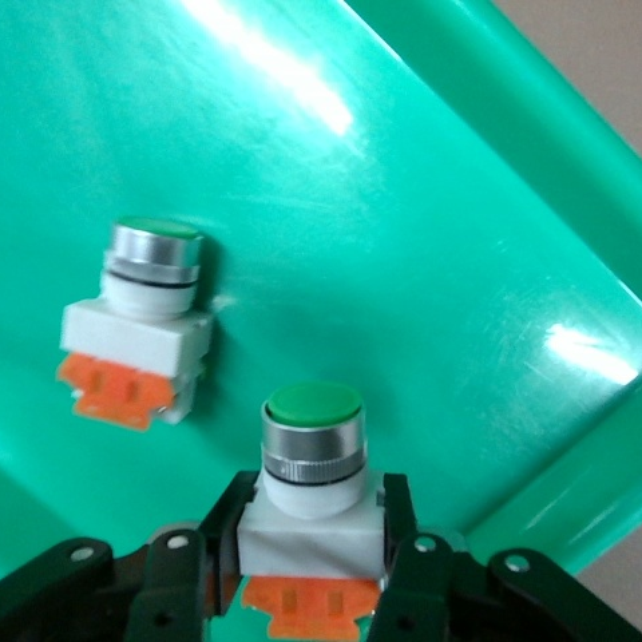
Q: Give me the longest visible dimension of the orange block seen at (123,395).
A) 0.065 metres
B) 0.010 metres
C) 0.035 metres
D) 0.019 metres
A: C) 0.035 metres
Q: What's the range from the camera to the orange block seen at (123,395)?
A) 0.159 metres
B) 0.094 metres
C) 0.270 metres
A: A) 0.159 metres
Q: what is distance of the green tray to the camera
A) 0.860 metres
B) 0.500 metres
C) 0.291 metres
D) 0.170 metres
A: D) 0.170 metres
